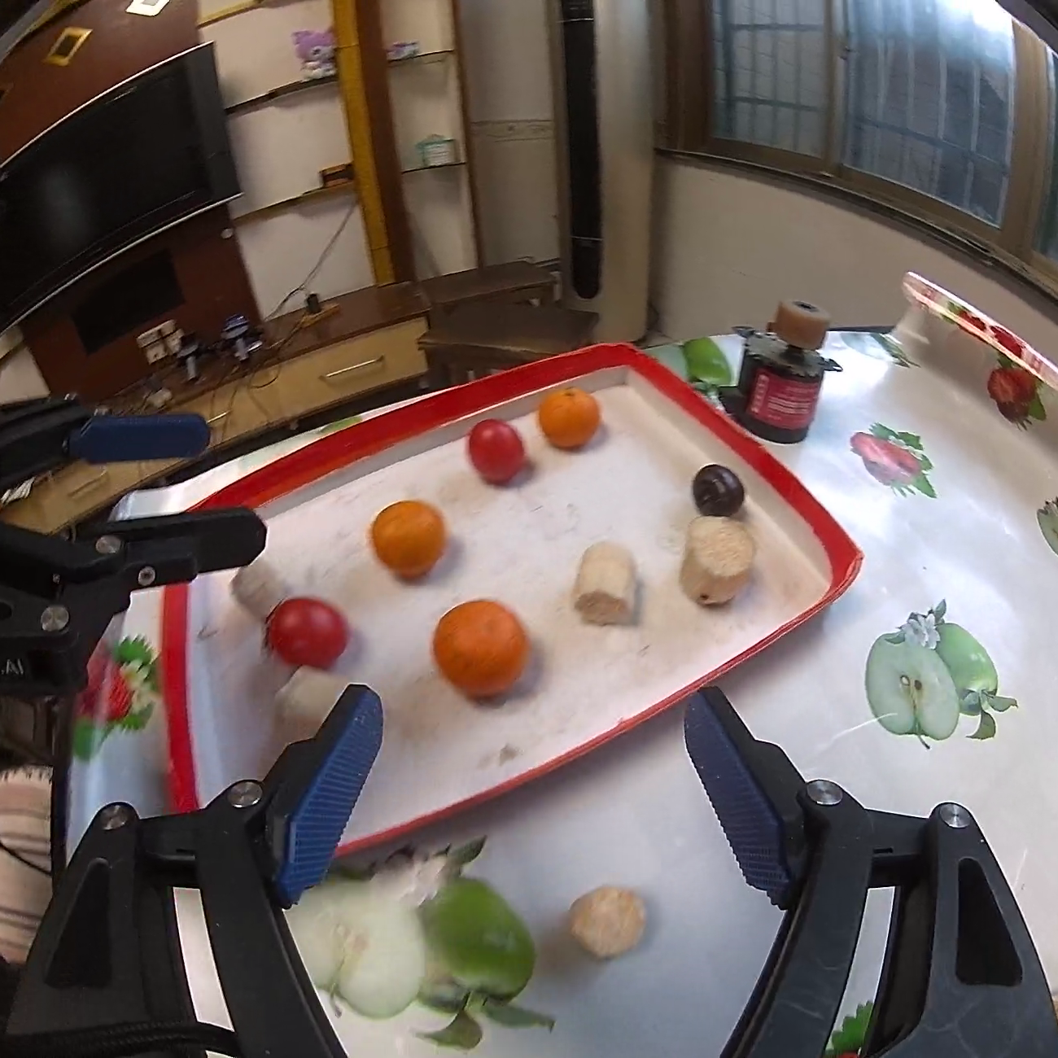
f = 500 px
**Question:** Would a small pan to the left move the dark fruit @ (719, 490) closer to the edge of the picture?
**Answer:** yes

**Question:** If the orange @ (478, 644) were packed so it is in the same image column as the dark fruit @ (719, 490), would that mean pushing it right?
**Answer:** yes

